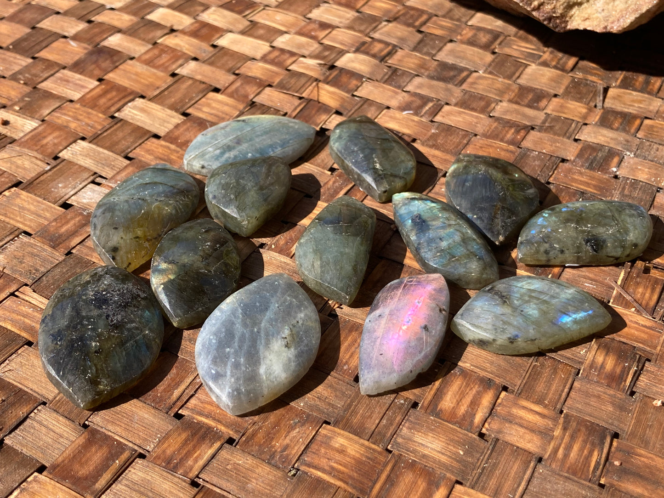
Operator: distance from camera to the teardrop shaped stone seen at (528,315) in centimetres?
Robot: About 25.3 cm.
Operator: Tell me the distance between the camera and the point at (605,417). In centimetres, please.
Robot: About 24.3 cm.
Operator: Estimate the camera's range to the point at (101,216). In centimetres, please.
Robot: About 28.1 cm.
